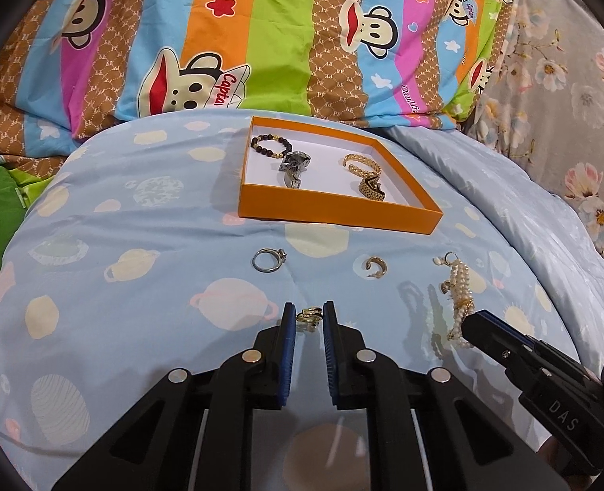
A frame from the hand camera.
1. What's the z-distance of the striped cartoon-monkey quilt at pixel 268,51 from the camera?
38.0 centimeters
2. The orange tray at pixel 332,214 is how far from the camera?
21.0 centimeters
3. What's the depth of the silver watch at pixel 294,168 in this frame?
26.7 centimeters
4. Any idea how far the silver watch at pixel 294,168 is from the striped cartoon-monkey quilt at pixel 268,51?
33.7 centimeters
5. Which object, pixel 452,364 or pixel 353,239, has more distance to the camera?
pixel 353,239
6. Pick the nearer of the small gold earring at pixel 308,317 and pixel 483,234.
the small gold earring at pixel 308,317
